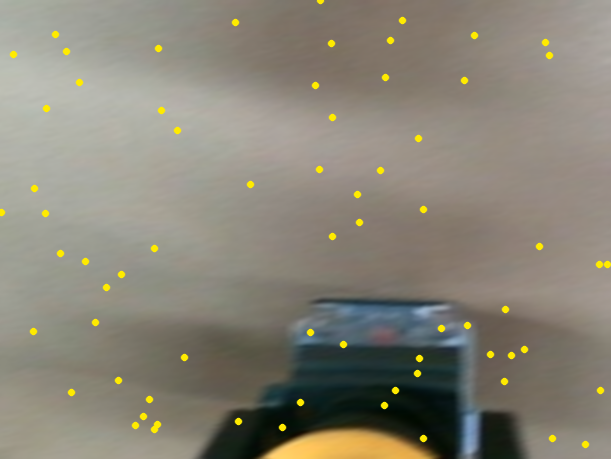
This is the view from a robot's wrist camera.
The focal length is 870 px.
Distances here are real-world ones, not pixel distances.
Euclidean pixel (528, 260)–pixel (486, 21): 0.052 meters
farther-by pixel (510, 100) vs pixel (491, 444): 0.032 meters
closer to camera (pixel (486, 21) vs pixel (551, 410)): pixel (486, 21)
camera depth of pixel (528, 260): 0.186 meters
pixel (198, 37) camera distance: 0.183 meters
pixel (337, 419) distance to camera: 0.143 meters
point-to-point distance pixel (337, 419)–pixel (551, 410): 0.075 meters
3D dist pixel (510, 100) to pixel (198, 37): 0.066 meters
